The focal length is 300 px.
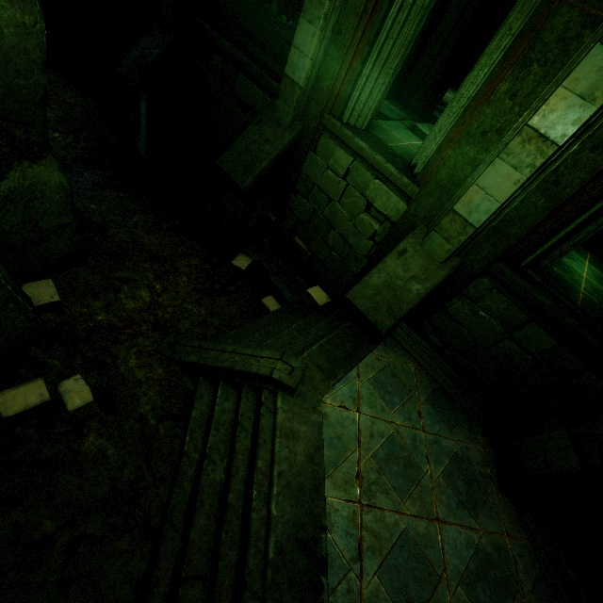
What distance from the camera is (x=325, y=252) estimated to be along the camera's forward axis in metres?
6.81

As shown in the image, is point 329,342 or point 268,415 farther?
point 329,342

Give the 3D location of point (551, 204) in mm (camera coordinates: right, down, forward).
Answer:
(3247, -1254, 3914)

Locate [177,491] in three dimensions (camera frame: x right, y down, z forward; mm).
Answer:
(-1584, 2427, 3854)

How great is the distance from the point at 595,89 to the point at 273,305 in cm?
600

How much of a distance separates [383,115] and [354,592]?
8.57 meters

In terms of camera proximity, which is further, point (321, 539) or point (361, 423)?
point (361, 423)

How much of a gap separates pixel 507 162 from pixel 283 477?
4921 millimetres

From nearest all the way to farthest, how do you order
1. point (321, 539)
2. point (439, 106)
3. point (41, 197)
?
point (321, 539) < point (41, 197) < point (439, 106)

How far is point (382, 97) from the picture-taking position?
5488 millimetres

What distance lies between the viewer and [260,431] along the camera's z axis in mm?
4008

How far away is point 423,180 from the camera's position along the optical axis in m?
5.02

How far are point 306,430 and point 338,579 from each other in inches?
62.4

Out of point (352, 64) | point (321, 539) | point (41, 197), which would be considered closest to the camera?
point (321, 539)

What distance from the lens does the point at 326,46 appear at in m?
5.09

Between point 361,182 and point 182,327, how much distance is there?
4.37m

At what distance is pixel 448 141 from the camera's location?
457cm

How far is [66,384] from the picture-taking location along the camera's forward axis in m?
4.13

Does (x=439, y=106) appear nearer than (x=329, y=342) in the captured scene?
No

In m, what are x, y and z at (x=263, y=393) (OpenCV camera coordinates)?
(-0.55, 1.33, 4.36)

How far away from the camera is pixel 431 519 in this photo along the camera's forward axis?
4.10 meters

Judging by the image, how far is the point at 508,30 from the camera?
394 cm

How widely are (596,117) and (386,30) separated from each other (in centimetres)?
324
